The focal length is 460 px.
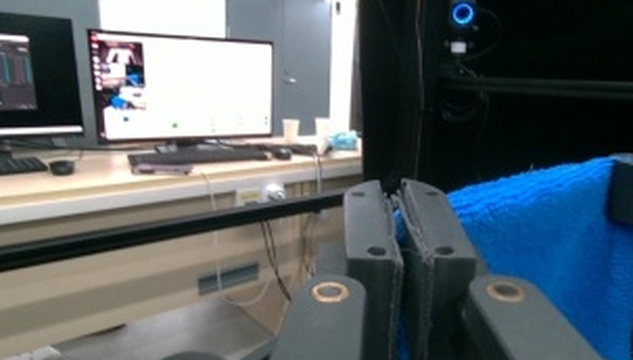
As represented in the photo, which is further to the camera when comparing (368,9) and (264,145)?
(264,145)

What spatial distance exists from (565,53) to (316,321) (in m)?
1.28

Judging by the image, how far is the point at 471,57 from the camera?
4.378ft

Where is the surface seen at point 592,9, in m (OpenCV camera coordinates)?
(0.663, -0.410, 1.056)

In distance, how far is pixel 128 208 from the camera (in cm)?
122.9

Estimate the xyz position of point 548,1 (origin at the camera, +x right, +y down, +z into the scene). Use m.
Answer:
(0.598, -0.460, 1.141)

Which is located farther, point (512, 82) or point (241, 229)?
point (241, 229)

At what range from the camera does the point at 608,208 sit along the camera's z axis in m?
0.17

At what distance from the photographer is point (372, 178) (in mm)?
1390

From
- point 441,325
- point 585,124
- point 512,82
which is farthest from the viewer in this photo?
point 512,82

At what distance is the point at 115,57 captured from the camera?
1.51 metres

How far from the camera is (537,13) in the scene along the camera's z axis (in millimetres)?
1169

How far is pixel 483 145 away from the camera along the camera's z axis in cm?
136.8

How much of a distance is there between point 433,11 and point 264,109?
0.77 metres

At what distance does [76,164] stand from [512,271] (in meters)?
1.50

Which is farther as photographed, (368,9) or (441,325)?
(368,9)

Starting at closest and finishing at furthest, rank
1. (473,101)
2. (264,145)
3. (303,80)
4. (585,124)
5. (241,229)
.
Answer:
(585,124) < (473,101) < (241,229) < (264,145) < (303,80)

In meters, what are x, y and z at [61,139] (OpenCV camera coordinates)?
(-0.837, -0.133, 1.549)

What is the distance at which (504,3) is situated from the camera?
124.1 centimetres

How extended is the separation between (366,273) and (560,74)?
1261 mm

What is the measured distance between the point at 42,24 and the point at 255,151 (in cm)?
75.0

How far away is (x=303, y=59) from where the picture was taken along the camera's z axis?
498.3 cm

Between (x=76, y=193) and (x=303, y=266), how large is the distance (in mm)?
805
